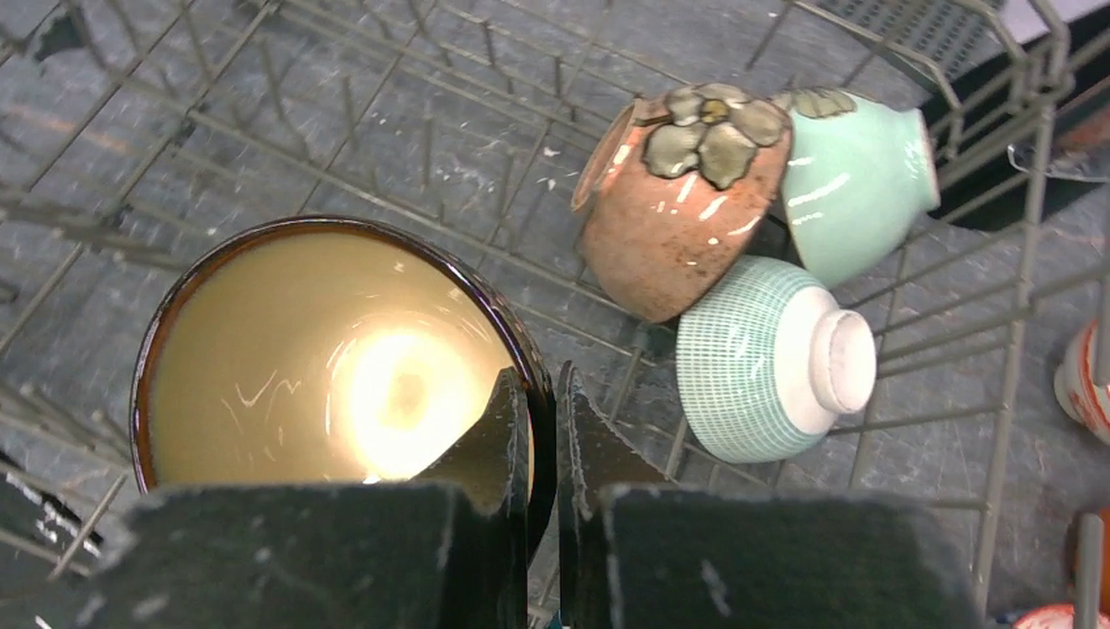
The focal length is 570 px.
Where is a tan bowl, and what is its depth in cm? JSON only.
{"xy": [676, 203], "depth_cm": 24.6}
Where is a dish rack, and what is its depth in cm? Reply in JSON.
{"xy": [206, 117], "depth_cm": 37.0}
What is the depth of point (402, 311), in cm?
16.0
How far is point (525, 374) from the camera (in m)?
0.127
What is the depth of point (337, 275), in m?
0.150
